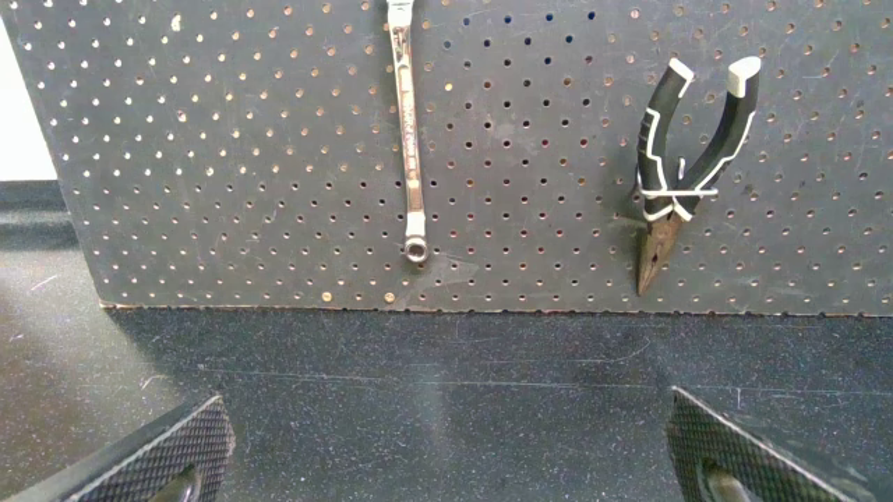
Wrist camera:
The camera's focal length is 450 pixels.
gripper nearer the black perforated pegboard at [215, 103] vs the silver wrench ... silver wrench
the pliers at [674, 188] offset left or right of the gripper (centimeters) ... right 14.0
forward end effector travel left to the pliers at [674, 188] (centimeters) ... 21.9
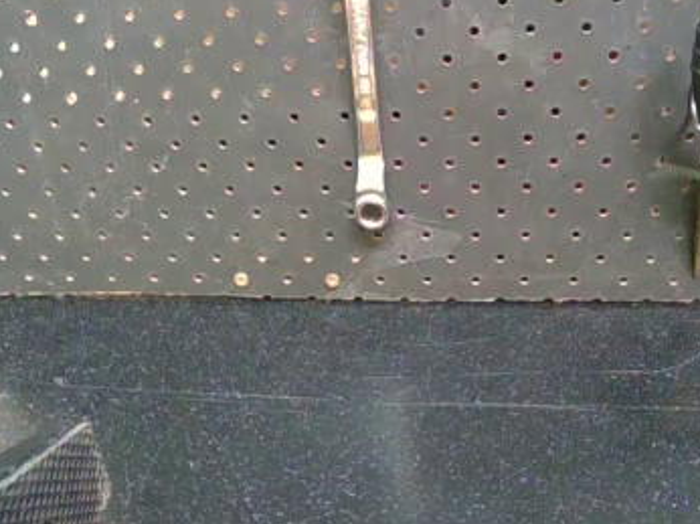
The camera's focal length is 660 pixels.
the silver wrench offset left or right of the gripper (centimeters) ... left 3.4
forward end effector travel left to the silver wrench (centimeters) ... 24.1
